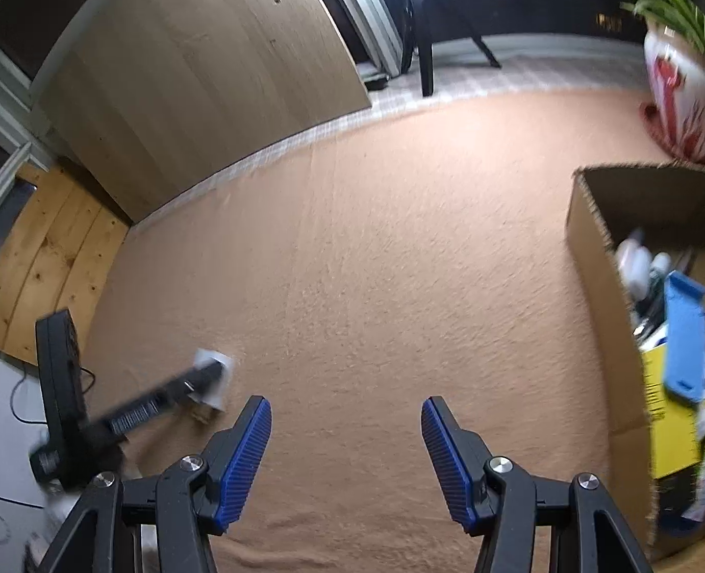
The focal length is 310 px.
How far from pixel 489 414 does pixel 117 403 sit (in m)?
0.436

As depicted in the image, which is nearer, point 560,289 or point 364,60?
point 560,289

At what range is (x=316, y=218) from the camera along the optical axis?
31.1 cm

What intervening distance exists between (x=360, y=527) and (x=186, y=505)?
155mm

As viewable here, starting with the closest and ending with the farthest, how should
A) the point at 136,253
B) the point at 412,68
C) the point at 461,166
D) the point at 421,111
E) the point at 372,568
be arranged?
1. the point at 372,568
2. the point at 461,166
3. the point at 421,111
4. the point at 412,68
5. the point at 136,253

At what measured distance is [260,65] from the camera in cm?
34.9

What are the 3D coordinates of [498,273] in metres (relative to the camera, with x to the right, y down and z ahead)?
(0.104, -0.011, 0.209)

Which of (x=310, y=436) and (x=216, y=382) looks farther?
(x=216, y=382)

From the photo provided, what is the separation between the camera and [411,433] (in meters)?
0.179

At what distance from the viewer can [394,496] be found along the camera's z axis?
0.161m

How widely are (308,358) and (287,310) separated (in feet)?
0.168

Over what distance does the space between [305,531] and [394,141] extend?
14.92 inches

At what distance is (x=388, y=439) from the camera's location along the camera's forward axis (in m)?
0.183

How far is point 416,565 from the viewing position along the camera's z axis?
132 mm

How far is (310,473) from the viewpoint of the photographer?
0.620ft

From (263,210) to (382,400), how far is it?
26.2 cm

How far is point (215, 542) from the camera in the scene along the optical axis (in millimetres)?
180

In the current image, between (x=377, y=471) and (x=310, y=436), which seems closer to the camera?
(x=377, y=471)

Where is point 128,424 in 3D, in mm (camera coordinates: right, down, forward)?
(-150, 88, 155)

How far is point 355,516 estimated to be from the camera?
0.162m

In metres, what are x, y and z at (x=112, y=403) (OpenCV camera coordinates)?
(-0.332, 0.152, 0.319)

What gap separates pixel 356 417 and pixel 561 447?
13.7 cm

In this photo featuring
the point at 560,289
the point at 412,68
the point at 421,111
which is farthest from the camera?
the point at 412,68
